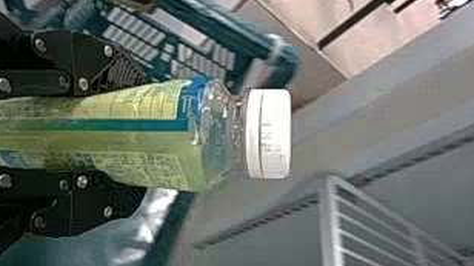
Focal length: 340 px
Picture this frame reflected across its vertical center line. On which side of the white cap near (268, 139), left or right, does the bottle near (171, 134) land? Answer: right
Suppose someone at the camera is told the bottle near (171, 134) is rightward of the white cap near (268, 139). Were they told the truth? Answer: no
